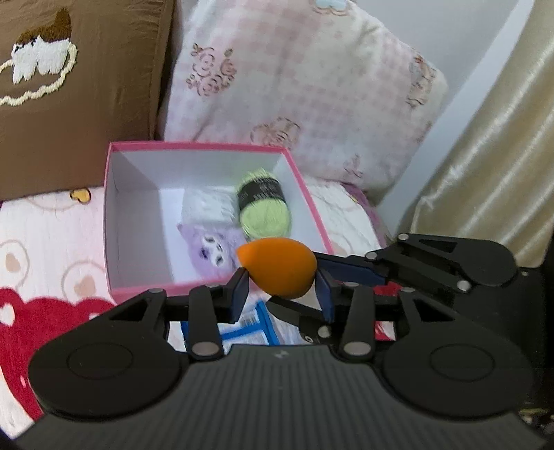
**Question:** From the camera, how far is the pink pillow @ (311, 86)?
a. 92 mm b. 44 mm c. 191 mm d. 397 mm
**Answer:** d

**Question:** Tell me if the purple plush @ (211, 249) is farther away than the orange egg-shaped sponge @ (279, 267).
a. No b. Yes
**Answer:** b

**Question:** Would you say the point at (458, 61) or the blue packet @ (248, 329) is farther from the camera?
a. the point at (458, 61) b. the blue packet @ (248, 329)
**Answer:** a

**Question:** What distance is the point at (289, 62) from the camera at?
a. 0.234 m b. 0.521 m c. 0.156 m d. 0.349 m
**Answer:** d

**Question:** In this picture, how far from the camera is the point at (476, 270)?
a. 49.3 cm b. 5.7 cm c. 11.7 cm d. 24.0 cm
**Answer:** c

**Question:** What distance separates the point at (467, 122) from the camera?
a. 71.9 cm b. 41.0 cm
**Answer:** a

